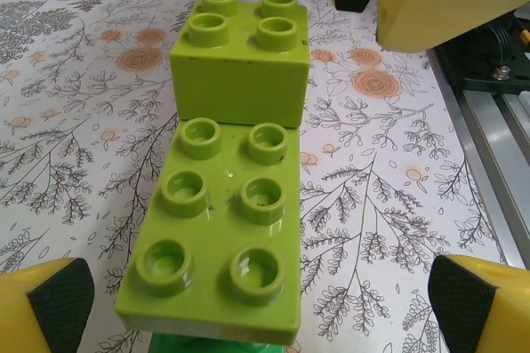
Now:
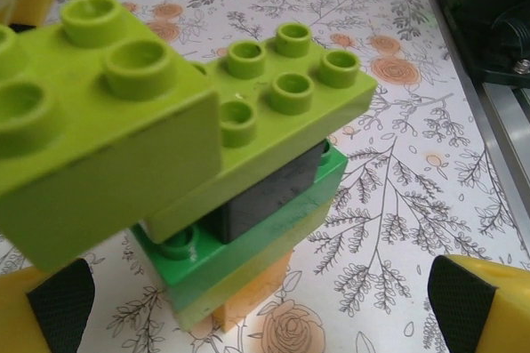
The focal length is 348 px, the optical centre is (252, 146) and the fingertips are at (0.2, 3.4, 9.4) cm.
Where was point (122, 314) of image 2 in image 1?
[104, 350]
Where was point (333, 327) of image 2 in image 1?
out of view
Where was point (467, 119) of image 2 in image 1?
[447, 129]
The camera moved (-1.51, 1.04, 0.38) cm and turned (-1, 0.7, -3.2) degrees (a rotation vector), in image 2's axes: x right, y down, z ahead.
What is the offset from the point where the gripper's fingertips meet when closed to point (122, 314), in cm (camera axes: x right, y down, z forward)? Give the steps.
Match in image 1: (104, 350)
Lens distortion: small
Corrected for the turn = (104, 350) rotated by (1, -0.7, 3.2) degrees = (89, 334)
Shift in x = 89 - 122 = -33 px
Pixels from centre = 89 - 252 = -163 px
Depth = (focal length × move right - pixels from centre × move ahead) / shift = (348 × (-1.51) - (-163) × 0.38) / (-33) = (-525.48 - (-61.94)) / (-33) = -463.54 / (-33) = 14.0 cm
Right of the camera = (x - centre x) × depth / focal length = (122 - 252) × 14.0 / 348 = -5.2 cm
Down from the camera = (y - centre y) × depth / focal length = (314 - 146) × 14.0 / 348 = 6.8 cm
Offset = (right, down, depth) - fingertips = (-5.2, 6.8, 14.0) - (0.2, 3.4, 9.4) = (-5.4, 3.4, 4.6) cm
Between the fingers? no
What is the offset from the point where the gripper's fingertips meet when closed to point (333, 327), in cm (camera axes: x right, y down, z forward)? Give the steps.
Match in image 1: out of view, so can't triangulate
Depth ≈ 14.4 cm
Right of the camera = (x - centre x) × depth / focal length = (333 - 252) × 14.4 / 348 = 3.4 cm
Down from the camera = (y - centre y) × depth / focal length = (327 - 146) × 14.4 / 348 = 7.5 cm
Offset = (right, down, depth) - fingertips = (3.4, 7.5, 14.4) - (0.2, 3.4, 9.4) = (3.2, 4.1, 5.0) cm
Between the fingers? no
